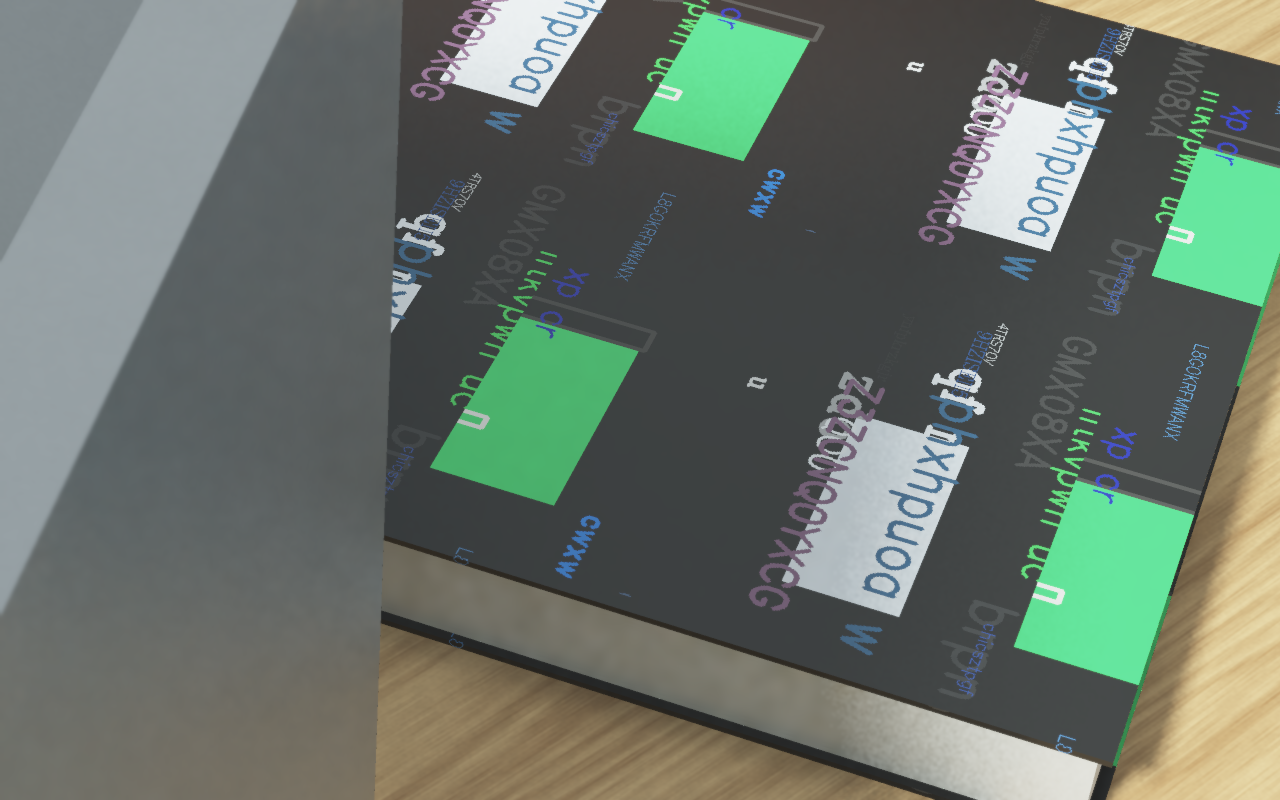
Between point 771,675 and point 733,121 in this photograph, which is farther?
point 733,121

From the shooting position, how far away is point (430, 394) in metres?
0.46

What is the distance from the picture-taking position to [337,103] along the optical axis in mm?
300

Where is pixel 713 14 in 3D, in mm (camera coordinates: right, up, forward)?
(12, 65, 539)

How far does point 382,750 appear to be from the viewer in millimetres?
437

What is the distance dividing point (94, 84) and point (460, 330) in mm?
158

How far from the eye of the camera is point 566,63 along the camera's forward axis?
52.6 cm

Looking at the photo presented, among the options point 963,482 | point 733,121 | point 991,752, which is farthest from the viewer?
point 733,121

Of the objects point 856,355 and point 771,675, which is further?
point 856,355

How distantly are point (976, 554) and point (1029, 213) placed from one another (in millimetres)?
78

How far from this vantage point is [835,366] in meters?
0.47

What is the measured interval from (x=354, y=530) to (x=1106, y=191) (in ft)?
0.65

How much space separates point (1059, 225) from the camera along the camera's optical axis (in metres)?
0.50

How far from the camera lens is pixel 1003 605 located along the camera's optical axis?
17.38 inches

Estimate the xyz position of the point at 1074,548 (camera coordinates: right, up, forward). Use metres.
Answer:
(0.061, -0.021, 0.451)

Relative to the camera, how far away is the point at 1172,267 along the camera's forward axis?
1.637 feet

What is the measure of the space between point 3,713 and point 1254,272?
31.2cm

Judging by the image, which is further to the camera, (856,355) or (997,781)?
(856,355)

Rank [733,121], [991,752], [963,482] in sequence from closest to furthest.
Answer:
[991,752], [963,482], [733,121]

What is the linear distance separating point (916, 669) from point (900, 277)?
8.2 centimetres

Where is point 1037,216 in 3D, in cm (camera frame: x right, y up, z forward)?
(6.3, 2.9, 50.6)

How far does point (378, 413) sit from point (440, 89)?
0.17m

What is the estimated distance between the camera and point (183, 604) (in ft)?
0.90
